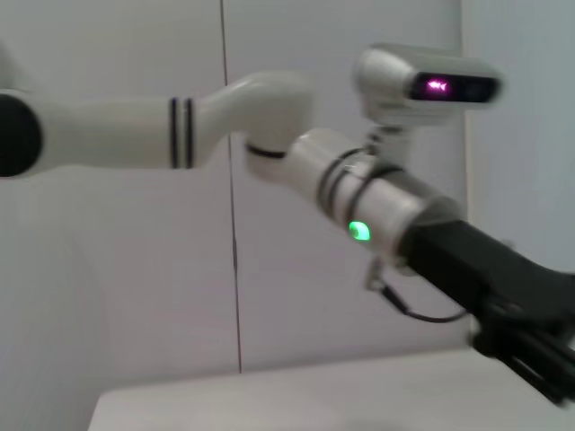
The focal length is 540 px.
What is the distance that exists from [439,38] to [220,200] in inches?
14.21

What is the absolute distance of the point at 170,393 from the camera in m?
0.633

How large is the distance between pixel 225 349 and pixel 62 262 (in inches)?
8.84

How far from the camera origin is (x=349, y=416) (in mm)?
555

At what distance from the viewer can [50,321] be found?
649 millimetres

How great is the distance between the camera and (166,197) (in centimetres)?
66.5

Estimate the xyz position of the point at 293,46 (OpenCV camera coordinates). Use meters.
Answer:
(0.000, -0.214, 0.683)

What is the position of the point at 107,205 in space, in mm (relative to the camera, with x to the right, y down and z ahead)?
(-222, -14, 651)

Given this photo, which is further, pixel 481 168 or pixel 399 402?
pixel 481 168

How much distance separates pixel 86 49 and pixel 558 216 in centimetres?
57.5

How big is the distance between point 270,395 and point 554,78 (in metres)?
0.482

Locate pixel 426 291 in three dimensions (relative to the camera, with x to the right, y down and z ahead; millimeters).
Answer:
(183, 103, 751)

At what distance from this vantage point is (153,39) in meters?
0.647

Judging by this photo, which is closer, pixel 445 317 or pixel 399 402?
pixel 399 402

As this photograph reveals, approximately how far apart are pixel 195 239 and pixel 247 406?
0.687ft

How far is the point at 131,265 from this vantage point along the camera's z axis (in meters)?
0.663

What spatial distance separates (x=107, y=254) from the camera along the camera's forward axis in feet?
2.153

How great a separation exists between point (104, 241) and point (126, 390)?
17.9 cm

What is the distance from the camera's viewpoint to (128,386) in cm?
66.6

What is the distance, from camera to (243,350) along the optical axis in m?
0.701
